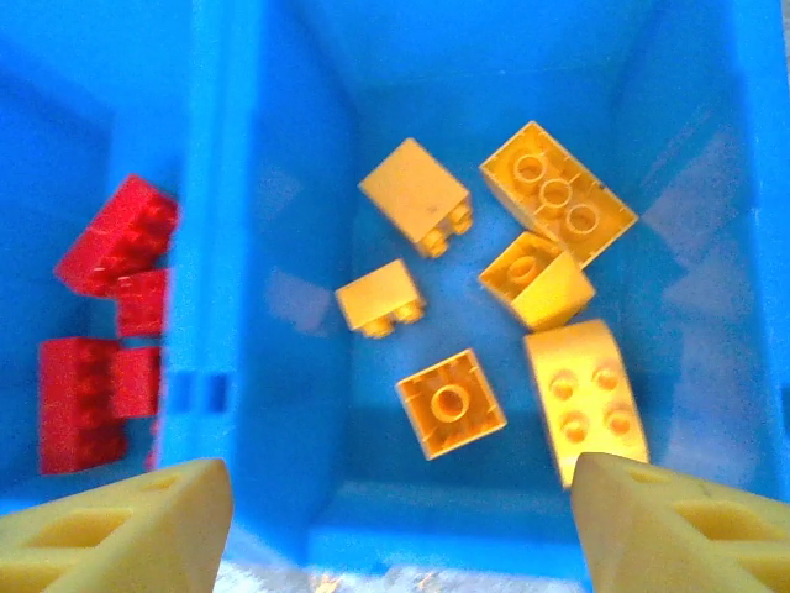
Estimate how much forward motion is left before the fingertips draw even with the tray seen at (x=210, y=185). Use mm. Digits only. 71
Would the gripper have to move left or right to meet the tray seen at (x=210, y=185)? left
In the wrist camera image, does the gripper need to move up or down to point straight at the tray seen at (x=210, y=185)? up
